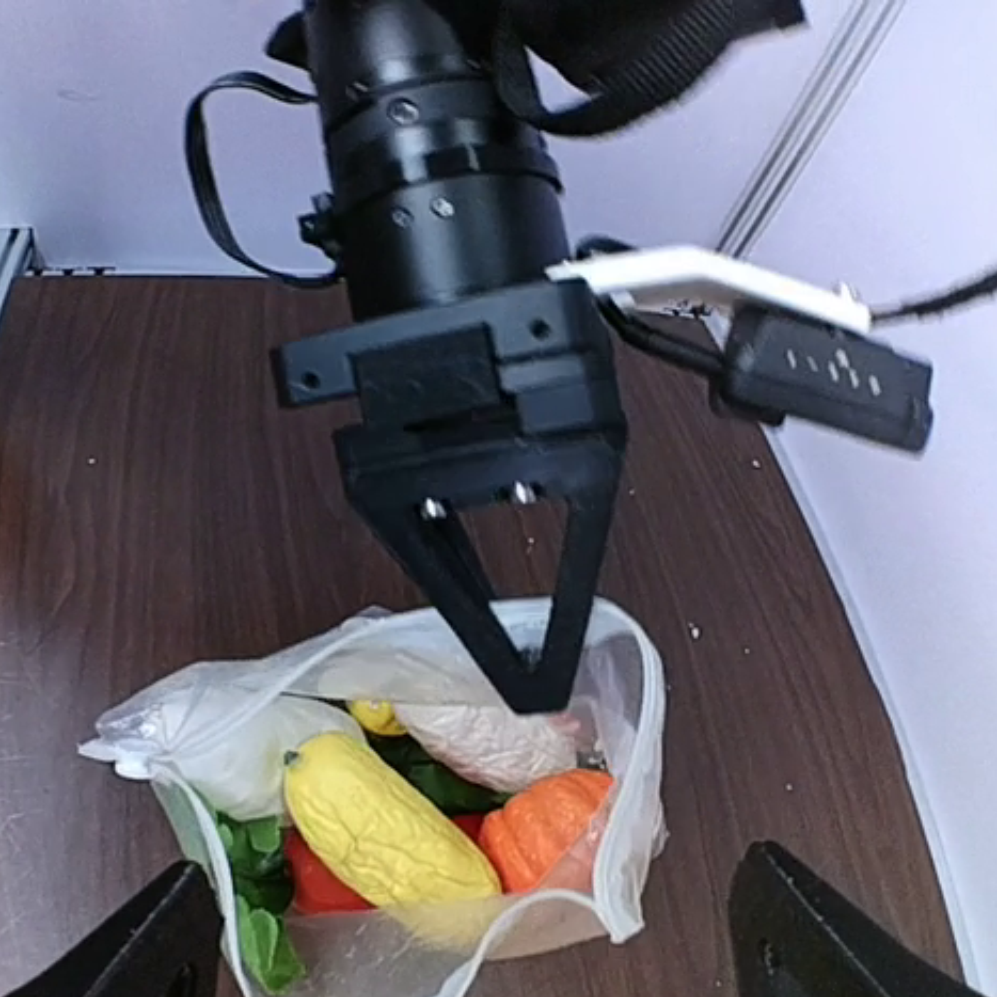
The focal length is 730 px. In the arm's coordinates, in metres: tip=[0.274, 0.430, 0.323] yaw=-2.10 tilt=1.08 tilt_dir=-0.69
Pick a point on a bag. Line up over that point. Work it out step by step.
Bag: pixel (428, 671)
Going straight down, the gripper lands at: (304, 949)
Error right in the picture ≈ 0.013 m
Error up in the picture ≈ 0.076 m
Picture right, in the arm's axes = (cos(yaw), sin(yaw)) = (cos(-2.10), sin(-2.10)) = (-0.505, -0.863)
Picture up, in the arm's axes = (-sin(yaw), cos(yaw)) = (0.863, -0.505)
Move = error right × picture right + error up × picture up = 0.013 × (-0.505, -0.863) + 0.076 × (0.863, -0.505) = (0.059, -0.050) m
Target = tip + move = (0.274, 0.430) + (0.059, -0.050) = (0.333, 0.380) m
Distance to move = √(0.059² + (-0.050)²) = 0.077 m
Already lined up (within 0.02 m)? 0.077 ≥ 0.02, so no
